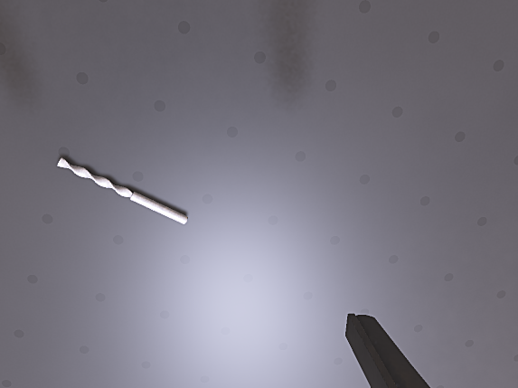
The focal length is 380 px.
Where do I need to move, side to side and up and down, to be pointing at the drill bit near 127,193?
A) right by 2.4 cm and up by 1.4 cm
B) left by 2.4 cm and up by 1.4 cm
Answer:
B
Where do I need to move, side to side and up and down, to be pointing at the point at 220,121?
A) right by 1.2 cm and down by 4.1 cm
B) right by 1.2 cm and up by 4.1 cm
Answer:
B
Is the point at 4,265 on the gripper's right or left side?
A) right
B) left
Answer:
B
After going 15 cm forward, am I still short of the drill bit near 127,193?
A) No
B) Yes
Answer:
A
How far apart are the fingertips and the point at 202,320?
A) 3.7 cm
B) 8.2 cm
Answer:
B
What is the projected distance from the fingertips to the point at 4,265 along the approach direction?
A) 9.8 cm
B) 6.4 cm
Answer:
B
